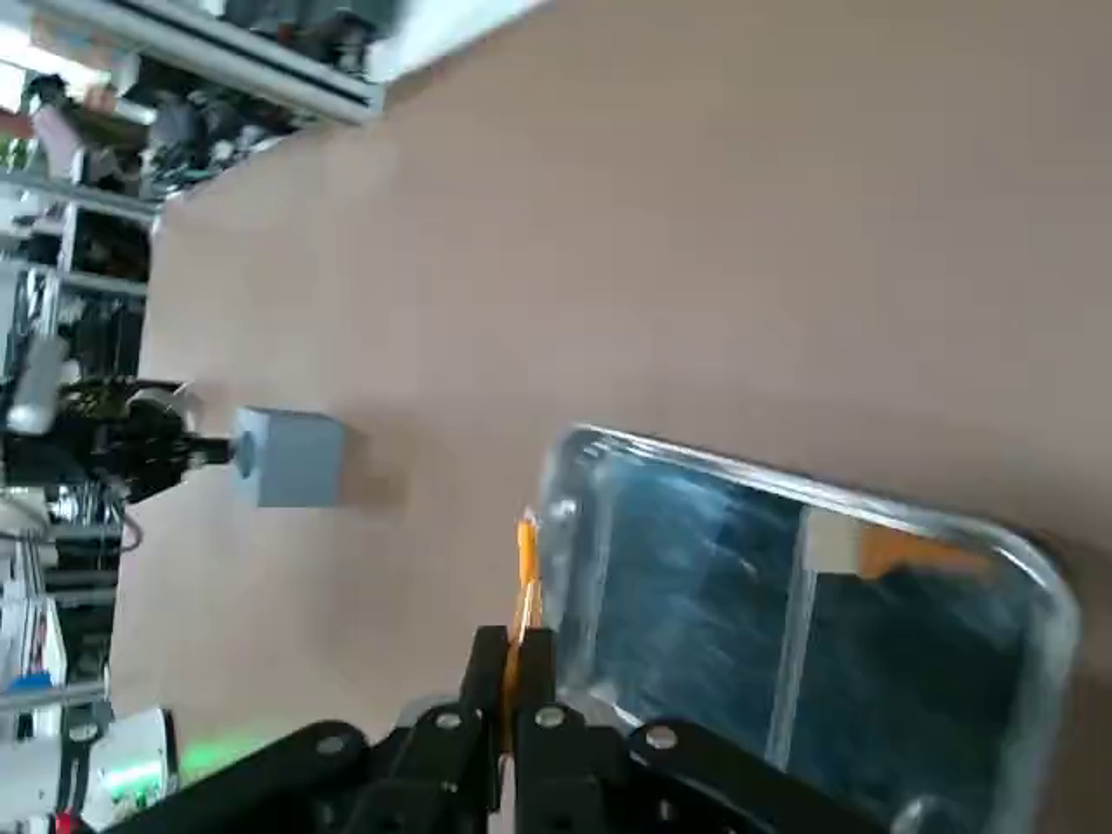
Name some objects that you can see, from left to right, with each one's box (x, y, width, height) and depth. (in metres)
1. gray cube: [233, 408, 111, 99]; 0.653 m
2. clear plastic tray: [539, 427, 540, 407]; 0.357 m

